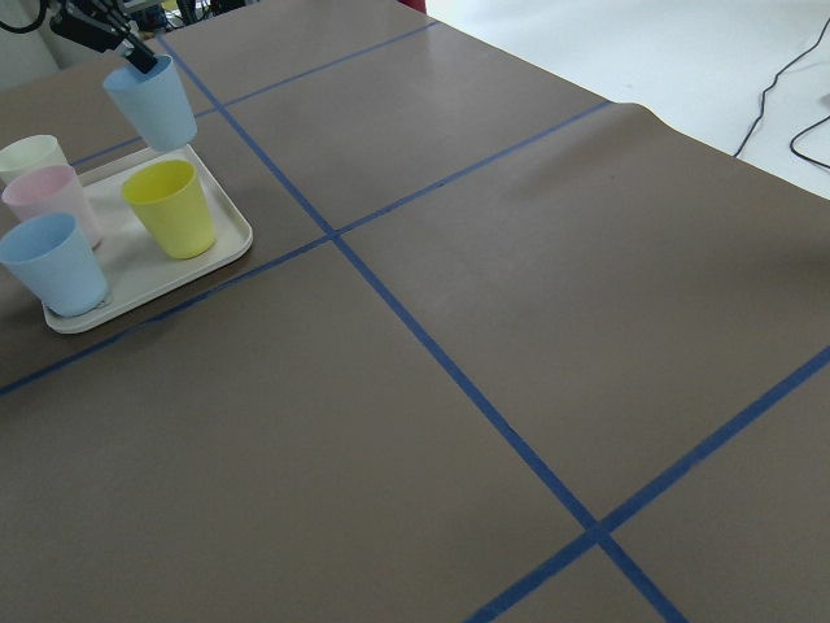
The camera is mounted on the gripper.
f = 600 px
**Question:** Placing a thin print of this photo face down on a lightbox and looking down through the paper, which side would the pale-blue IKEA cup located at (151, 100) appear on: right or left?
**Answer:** right

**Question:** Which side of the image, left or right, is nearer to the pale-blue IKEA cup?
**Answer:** left

